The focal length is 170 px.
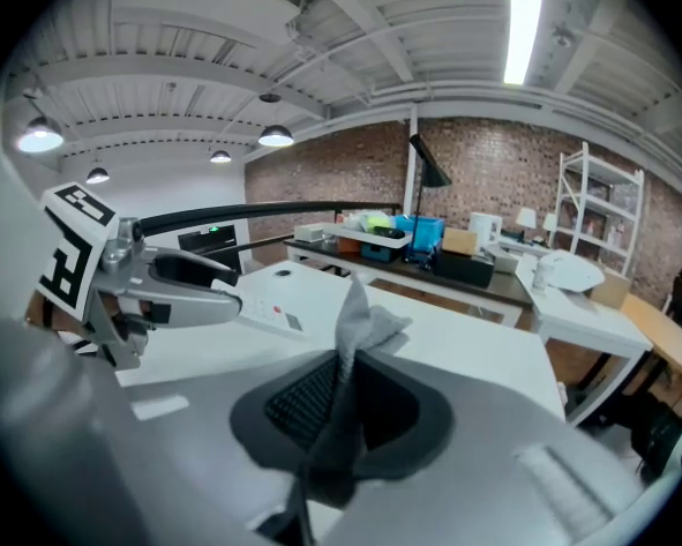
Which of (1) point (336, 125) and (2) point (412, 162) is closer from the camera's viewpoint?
(2) point (412, 162)

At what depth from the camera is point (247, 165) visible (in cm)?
490.9

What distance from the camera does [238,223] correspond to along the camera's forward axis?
18.428 ft

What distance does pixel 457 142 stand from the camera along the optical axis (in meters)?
1.735

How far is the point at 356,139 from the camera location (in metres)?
2.622

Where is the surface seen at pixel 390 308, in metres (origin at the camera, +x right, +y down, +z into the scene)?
(0.111, 0.081, 0.376)

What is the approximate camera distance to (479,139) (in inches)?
60.65

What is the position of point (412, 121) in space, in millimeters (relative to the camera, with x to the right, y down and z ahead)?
(1016, -2170, 1882)

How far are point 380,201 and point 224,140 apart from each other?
17.044 ft

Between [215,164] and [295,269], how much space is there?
6240mm

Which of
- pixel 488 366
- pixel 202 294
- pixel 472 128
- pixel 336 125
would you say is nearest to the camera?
pixel 202 294

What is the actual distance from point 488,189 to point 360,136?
2.241 m

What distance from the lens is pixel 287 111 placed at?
276.1 cm

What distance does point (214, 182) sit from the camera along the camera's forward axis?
4.428 metres

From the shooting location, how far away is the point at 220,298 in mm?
129

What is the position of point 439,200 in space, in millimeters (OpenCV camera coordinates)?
(1417, -1049, 2182)

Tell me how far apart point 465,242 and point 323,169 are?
11.428ft

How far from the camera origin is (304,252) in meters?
0.939

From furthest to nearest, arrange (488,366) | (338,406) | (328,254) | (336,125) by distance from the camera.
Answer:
1. (336,125)
2. (328,254)
3. (488,366)
4. (338,406)

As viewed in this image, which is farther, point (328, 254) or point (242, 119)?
point (242, 119)

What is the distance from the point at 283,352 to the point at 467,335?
34.1cm

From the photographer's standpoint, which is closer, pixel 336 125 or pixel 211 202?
pixel 336 125

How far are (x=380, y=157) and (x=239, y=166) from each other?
198.48 inches
